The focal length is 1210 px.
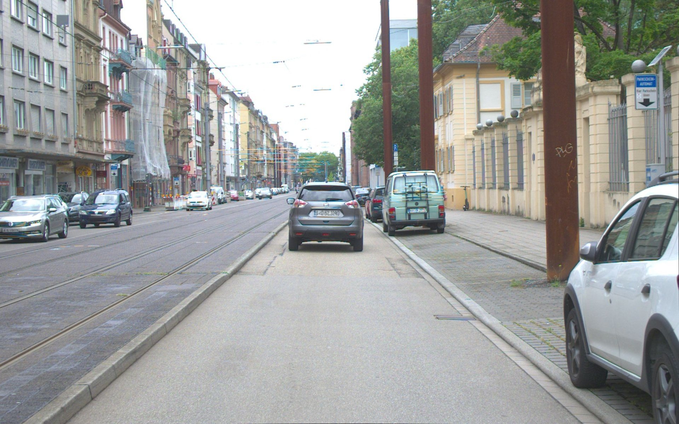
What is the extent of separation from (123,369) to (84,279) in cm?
972

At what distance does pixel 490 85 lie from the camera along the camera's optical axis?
63499 mm

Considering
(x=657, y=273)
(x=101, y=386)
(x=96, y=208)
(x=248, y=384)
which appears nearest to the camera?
(x=657, y=273)

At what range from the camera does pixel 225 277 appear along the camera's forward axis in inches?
729

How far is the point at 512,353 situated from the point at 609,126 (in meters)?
22.1

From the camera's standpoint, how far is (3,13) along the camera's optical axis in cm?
6023

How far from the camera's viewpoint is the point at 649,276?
24.1 feet

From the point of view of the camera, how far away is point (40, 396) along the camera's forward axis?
8138 mm

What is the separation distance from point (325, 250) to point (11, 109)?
37.1 m

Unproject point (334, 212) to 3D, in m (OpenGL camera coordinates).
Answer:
(-0.06, -0.11, -28.39)

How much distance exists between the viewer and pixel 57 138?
7121 centimetres

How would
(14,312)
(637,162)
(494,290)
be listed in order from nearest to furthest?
(14,312)
(494,290)
(637,162)

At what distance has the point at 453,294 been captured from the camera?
59.7 feet

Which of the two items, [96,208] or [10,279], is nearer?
[10,279]

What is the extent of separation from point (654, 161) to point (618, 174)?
3808 mm

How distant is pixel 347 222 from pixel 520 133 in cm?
2152

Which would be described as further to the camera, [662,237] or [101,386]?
[101,386]

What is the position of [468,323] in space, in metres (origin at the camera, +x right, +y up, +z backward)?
(1.56, -1.37, -14.46)

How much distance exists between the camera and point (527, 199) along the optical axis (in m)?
47.5

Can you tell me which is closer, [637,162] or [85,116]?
[637,162]

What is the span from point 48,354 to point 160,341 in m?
1.32

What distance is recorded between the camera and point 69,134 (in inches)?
2931

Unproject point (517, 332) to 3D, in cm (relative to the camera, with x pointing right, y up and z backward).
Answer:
(196, -135, -1315)
